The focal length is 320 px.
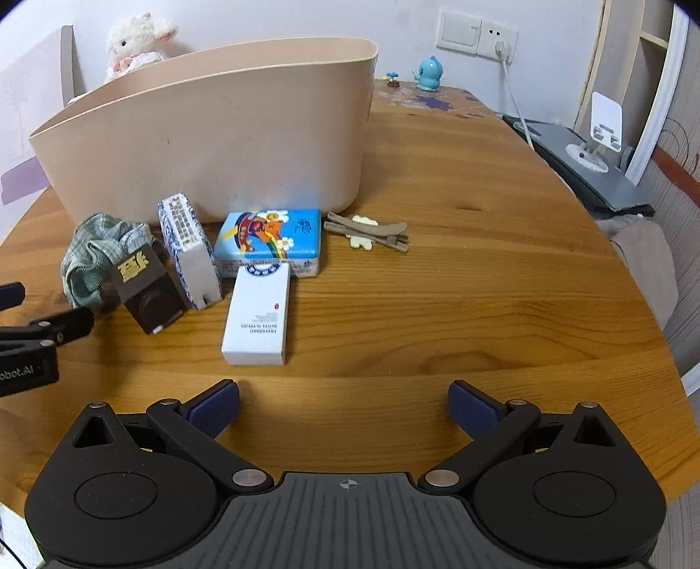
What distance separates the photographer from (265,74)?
137 mm

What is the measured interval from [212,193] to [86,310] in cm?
11.6

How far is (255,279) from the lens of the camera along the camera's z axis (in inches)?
7.16

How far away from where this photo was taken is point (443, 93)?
50.9 centimetres

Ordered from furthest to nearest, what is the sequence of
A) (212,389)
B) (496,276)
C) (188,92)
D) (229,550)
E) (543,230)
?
(543,230) → (496,276) → (188,92) → (212,389) → (229,550)

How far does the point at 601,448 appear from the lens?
0.179 ft

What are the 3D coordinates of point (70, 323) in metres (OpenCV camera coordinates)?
(-0.159, 0.010, 0.139)

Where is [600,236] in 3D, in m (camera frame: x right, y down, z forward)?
(0.254, -0.070, 0.250)

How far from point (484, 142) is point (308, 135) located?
0.968ft

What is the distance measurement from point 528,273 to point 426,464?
6.14 inches

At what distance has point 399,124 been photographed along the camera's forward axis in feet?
1.237

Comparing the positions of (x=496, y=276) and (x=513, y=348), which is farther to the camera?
(x=496, y=276)

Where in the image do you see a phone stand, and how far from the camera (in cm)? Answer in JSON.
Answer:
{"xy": [598, 140], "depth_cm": 38.4}

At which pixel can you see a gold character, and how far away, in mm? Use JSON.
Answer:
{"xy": [133, 268], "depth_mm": 166}

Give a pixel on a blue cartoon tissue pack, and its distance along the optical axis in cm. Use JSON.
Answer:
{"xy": [271, 241], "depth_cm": 19.1}

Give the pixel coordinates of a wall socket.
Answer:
(498,38)

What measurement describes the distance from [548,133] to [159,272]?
2.347 feet

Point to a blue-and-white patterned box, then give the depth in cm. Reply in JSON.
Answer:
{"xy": [188, 254], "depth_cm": 15.5}

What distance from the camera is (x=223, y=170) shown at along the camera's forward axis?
0.186 m

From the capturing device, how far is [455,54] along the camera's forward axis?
0.501 meters

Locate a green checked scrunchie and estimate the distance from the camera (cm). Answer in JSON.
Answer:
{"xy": [94, 254], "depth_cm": 16.1}

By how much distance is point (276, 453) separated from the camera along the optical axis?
5.42 inches

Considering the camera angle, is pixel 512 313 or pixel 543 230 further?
pixel 543 230
